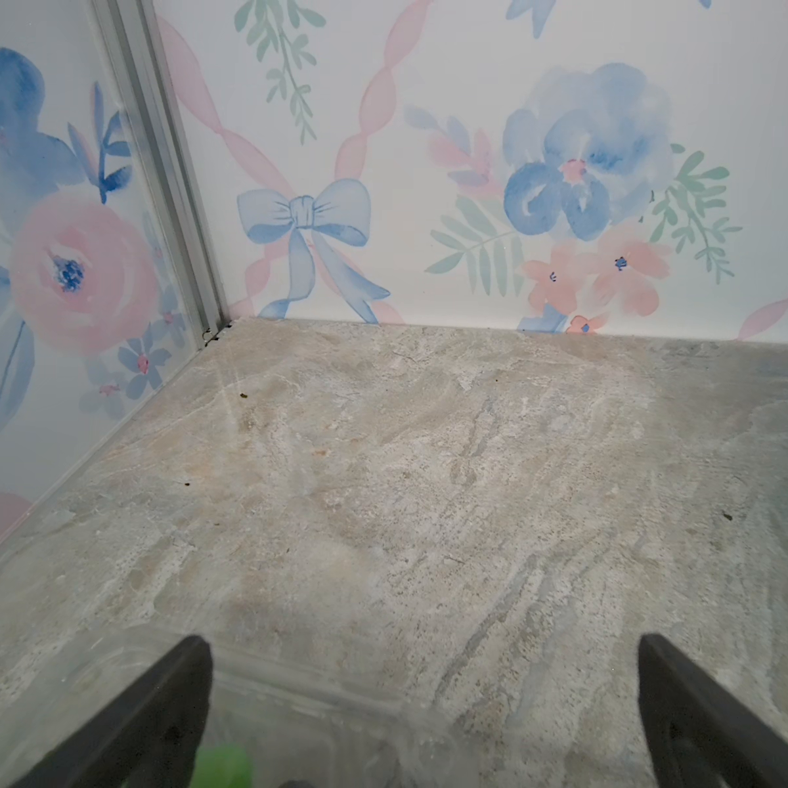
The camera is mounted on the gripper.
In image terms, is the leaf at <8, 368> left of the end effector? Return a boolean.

true

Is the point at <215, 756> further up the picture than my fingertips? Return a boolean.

False.

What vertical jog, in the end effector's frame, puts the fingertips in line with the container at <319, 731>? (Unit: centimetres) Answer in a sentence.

The gripper's vertical error to the container at <319, 731>, expressed in its own frame, is 10.3 cm down.

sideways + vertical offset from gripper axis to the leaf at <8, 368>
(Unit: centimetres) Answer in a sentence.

The in-plane displacement from the gripper axis to the leaf at <8, 368> amounts to 29.6 cm left and 3.2 cm down.

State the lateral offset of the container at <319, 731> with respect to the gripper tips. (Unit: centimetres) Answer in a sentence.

Measured sideways from the fingers, the position of the container at <319, 731> is 4.3 cm left.

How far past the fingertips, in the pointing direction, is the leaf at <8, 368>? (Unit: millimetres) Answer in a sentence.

The forward offset of the leaf at <8, 368> from the gripper's fingertips along the gripper's axis is 227 mm.

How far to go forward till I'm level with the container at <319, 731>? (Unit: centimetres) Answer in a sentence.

Only counting the approach direction, the container at <319, 731> is forward of the fingertip plane by 4.0 cm.

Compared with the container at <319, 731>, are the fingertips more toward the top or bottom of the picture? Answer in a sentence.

The fingertips are closer to the top edge than the container at <319, 731>.

